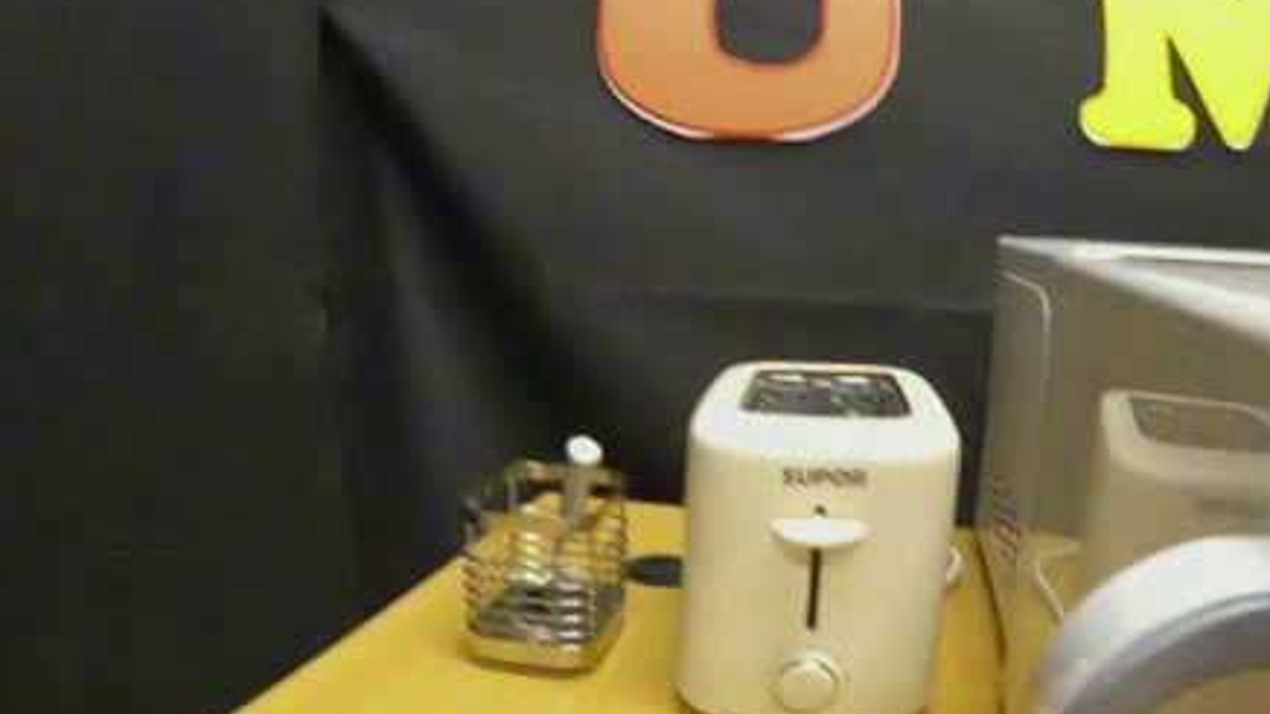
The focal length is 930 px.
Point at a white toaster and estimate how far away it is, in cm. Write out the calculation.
Position in the image: (825, 438)
Edge pixels: (687, 537), (951, 553)
Span in the image = √((951 - 687)² + (553 - 537)²) = 264 px
Physical span ≈ 11.4 cm
Depth = focal length × physical span / span in the image = 930 × 11.4 / 264 = 40.2 cm
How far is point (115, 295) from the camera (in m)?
0.617
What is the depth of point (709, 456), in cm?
38.8
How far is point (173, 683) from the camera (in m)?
0.661
